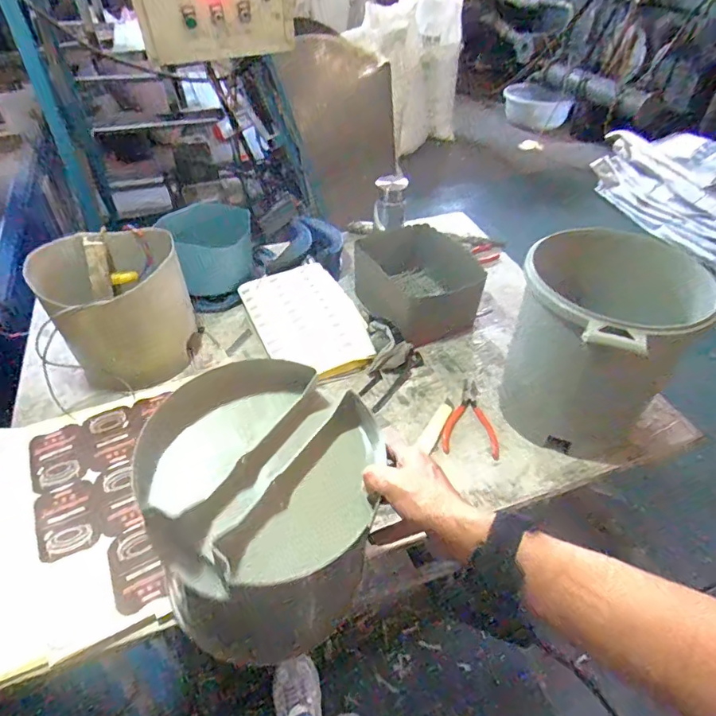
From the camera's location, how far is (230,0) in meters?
1.32

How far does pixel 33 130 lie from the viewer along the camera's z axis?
194.0cm

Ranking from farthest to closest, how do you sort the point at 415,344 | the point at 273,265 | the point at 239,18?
the point at 239,18
the point at 273,265
the point at 415,344

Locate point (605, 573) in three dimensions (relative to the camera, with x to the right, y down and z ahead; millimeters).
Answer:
(153, 133, 302)

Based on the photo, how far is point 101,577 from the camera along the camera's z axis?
1.966 ft

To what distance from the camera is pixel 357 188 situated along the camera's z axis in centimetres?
210.9

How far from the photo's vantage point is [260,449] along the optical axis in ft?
1.54

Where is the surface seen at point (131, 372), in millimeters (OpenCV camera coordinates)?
(-396, 26, 855)

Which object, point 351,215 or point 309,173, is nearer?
point 309,173

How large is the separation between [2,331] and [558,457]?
112.1 cm

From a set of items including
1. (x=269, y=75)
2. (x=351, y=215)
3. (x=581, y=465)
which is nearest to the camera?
(x=581, y=465)

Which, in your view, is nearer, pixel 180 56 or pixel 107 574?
pixel 107 574

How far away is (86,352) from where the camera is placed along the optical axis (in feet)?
2.68

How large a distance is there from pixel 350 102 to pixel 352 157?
0.21 meters

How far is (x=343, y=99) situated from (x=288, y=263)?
1.16 metres

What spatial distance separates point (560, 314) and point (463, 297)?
1.176 feet

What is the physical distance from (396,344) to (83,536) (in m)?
0.55

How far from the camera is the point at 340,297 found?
998 millimetres

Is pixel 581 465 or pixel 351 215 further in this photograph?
pixel 351 215

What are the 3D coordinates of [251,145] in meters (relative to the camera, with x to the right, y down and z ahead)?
(-0.451, -0.901, 2.076)

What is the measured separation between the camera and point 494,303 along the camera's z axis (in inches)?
41.83

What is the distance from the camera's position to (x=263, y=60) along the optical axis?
1608 mm

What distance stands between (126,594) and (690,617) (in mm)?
575
